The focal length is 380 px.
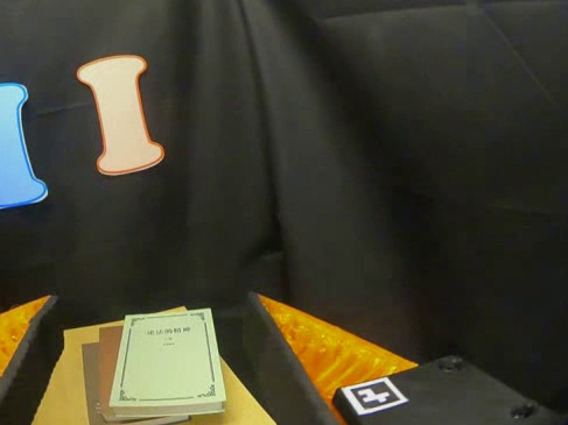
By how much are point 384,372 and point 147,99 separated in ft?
2.820

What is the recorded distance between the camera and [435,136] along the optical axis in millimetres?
617

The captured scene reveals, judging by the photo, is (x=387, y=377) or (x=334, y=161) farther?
(x=334, y=161)

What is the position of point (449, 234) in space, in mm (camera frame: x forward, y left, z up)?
(657, -319, -60)

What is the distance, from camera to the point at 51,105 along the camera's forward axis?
0.669 meters

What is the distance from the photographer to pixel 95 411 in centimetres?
49.7

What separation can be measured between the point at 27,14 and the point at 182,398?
928 millimetres

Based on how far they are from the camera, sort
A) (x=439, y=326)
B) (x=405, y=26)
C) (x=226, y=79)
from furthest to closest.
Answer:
(x=226, y=79), (x=439, y=326), (x=405, y=26)

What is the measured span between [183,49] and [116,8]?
0.210 m

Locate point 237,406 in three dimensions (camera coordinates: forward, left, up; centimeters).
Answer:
(57.9, 4.4, -39.2)

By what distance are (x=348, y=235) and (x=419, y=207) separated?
0.178m

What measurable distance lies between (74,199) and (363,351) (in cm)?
81.7

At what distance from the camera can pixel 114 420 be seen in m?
0.481

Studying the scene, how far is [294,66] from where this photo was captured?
76.8 centimetres

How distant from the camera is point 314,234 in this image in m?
0.841

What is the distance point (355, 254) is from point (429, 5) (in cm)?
56.9

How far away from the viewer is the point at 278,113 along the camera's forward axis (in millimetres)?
797

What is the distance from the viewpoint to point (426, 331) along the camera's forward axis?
2.407 feet

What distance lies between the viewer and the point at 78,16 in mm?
649

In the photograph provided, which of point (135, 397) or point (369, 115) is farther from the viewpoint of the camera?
point (369, 115)

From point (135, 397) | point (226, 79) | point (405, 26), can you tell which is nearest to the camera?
point (135, 397)

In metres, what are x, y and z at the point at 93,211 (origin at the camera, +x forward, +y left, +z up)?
(0.789, 0.437, -0.007)

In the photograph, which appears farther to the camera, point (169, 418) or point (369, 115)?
point (369, 115)
